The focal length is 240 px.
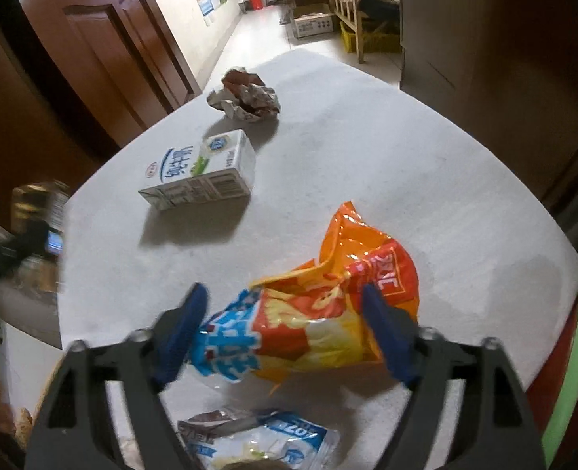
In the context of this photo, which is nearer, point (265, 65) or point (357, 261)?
point (357, 261)

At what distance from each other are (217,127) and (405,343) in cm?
29.5

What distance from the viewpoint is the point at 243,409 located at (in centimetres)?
13.6

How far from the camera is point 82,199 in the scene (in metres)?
0.286

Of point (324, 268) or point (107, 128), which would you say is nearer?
point (324, 268)

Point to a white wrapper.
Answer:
(263, 449)

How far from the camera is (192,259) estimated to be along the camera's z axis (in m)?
0.196

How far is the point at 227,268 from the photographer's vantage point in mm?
187

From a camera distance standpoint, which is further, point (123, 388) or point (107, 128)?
point (107, 128)

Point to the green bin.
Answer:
(571, 357)

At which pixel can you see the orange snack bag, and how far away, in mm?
(326, 313), 105 mm

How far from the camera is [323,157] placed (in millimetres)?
216

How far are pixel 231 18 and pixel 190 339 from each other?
122.85 inches

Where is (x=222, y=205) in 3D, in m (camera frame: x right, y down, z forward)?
(-0.061, -0.026, 0.215)

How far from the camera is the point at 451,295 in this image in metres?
0.141

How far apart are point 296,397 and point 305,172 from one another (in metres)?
0.181

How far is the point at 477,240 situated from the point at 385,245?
0.313 feet

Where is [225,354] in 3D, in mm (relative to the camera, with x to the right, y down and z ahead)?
(-28, 53, 96)

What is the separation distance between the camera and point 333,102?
0.826 ft

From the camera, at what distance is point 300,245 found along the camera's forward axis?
0.184 m
